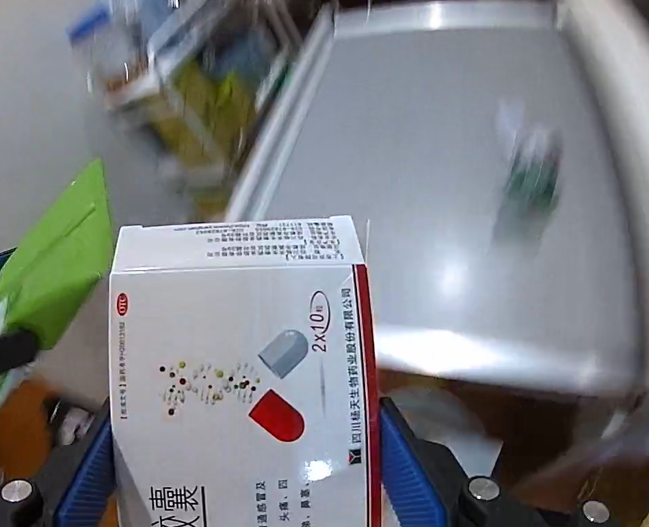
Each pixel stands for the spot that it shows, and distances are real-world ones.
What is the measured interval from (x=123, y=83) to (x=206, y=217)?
42.2 centimetres

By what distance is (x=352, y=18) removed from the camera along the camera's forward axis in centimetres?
62.8

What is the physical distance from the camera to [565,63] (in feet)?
1.38

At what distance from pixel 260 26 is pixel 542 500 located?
133.3 cm

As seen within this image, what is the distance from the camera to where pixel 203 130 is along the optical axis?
768mm

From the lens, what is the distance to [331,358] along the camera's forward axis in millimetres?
101

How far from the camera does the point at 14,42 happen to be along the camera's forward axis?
0.53 m

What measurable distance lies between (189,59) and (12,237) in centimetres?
47.3

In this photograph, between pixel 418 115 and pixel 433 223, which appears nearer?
pixel 433 223

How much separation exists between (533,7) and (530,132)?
31.5 centimetres

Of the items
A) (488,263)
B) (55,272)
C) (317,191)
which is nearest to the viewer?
(55,272)

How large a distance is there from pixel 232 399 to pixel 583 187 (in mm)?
366

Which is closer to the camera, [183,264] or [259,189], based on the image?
[183,264]

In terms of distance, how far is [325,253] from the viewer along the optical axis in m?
0.11

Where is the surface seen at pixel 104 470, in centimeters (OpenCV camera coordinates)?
(-5.0, 4.8, 7.9)

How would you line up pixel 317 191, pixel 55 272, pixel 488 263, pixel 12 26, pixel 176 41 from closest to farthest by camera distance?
1. pixel 55 272
2. pixel 488 263
3. pixel 317 191
4. pixel 12 26
5. pixel 176 41

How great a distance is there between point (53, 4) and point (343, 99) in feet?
2.05

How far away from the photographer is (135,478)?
0.270 feet

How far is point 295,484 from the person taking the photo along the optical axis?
0.09m

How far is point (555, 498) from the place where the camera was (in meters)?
0.73

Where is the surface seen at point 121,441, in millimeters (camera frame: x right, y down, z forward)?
(-47, 42, 84)

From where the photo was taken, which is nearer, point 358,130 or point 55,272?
point 55,272

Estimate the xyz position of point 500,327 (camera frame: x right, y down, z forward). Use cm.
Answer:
(13.2, 4.3, 29.1)
